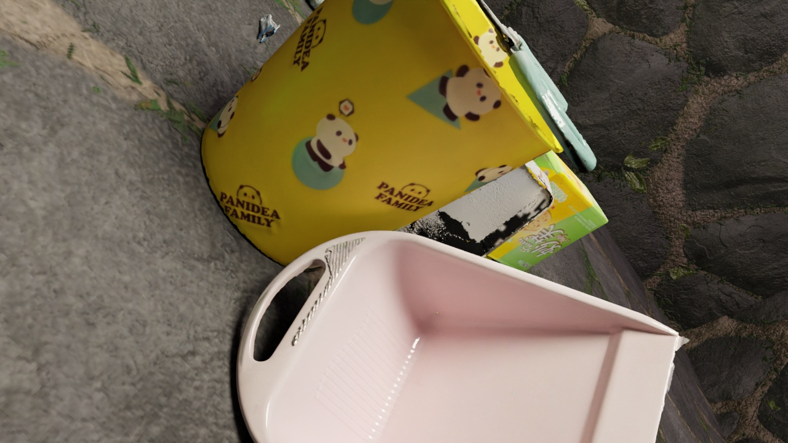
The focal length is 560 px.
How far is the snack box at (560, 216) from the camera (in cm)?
79.3
